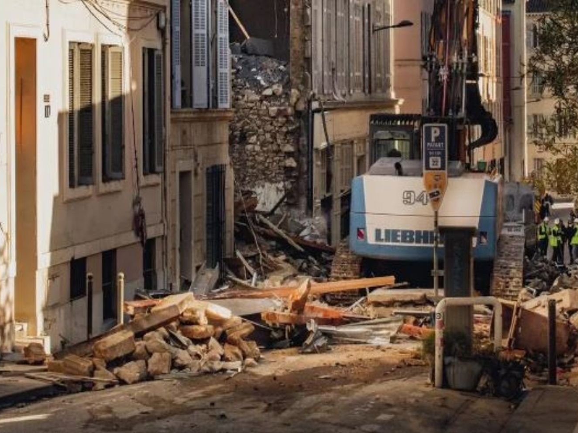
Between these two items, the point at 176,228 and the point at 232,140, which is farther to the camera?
the point at 232,140

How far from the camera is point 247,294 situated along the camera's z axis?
27.7 m

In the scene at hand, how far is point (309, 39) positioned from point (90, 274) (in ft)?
59.6

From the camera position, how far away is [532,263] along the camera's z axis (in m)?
36.3

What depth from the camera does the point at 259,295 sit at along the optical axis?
90.0 ft

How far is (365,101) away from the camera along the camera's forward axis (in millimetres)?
50644

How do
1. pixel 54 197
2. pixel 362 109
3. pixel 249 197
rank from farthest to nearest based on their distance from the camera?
pixel 362 109 > pixel 249 197 > pixel 54 197

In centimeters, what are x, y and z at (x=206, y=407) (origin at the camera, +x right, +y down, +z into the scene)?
(-87, 201, 1799)

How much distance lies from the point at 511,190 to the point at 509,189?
82mm

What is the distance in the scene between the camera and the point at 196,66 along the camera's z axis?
32605 mm

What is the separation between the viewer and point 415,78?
60880 mm

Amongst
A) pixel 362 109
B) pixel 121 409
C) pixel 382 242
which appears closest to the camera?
pixel 121 409

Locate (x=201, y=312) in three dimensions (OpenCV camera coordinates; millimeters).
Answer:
(-1146, 1259, 22492)

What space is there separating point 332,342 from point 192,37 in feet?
32.2

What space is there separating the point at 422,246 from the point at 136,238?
543 cm

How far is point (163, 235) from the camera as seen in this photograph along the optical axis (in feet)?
98.2

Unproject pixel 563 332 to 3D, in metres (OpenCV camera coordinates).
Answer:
(3.60, 1.52, 22.40)

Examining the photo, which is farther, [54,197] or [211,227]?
[211,227]

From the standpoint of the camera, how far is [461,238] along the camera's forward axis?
2316 centimetres

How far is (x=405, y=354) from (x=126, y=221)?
642cm

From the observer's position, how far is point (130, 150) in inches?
1108

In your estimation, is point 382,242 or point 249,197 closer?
point 382,242

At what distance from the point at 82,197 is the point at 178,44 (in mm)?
6745
